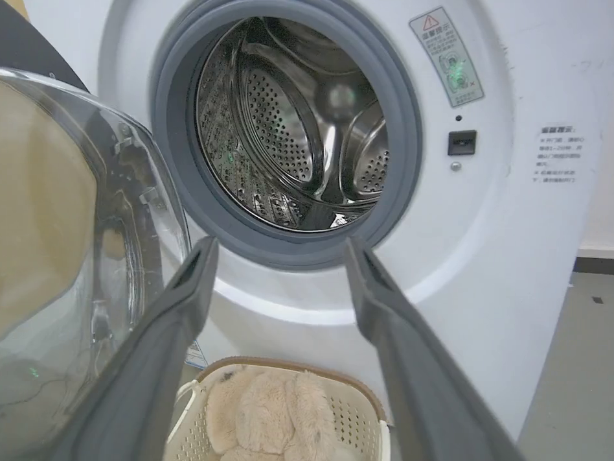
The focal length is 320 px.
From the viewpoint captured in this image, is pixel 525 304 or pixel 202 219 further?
pixel 202 219

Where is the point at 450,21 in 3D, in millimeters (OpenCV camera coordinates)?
(113, -165, 254)

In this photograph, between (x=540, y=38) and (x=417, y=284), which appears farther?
(x=417, y=284)

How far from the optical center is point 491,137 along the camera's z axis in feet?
0.93

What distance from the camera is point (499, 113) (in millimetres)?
271

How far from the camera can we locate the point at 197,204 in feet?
1.49

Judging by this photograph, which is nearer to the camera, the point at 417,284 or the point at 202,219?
the point at 417,284

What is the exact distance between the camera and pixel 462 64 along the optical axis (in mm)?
267

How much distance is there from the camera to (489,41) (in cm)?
24.8

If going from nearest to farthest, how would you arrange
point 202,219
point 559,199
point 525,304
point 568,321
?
point 559,199 < point 525,304 < point 202,219 < point 568,321

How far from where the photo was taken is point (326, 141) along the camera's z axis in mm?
727

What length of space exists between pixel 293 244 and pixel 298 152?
360 millimetres

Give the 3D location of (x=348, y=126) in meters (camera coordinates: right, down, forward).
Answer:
(0.088, -0.224, 0.695)

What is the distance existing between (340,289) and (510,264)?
0.19 metres

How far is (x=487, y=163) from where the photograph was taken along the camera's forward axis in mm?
296

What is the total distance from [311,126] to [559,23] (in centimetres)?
53.1

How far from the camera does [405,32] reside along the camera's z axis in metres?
0.27

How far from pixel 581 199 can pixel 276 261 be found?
33.0cm

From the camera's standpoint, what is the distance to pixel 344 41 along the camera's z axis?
0.28 m

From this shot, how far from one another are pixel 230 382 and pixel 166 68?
0.47 meters

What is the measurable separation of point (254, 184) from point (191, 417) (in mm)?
477

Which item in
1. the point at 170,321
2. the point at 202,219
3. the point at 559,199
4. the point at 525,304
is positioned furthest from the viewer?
the point at 202,219

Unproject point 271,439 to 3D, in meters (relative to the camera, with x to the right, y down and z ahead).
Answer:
(-0.048, 0.282, 0.420)
